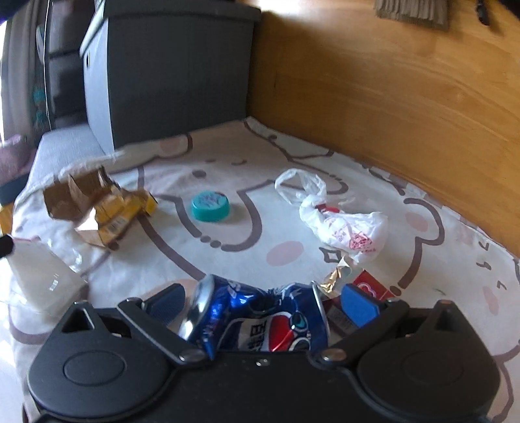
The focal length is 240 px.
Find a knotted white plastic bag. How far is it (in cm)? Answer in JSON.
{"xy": [341, 221], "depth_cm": 22.5}
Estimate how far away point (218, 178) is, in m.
0.378
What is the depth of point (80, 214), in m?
0.255
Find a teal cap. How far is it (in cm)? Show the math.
Location: (210, 206)
Opposite edges: (190, 206), (229, 206)
Size in the image = 229 - 190 = 39 px
Physical size ≈ 5.0 cm
Distance from the camera = focal length * physical size / size in the image = 240 * 5.0 / 39 = 30.8 cm
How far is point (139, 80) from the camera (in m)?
0.354
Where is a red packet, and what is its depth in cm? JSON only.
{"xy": [374, 286], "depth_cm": 19.9}
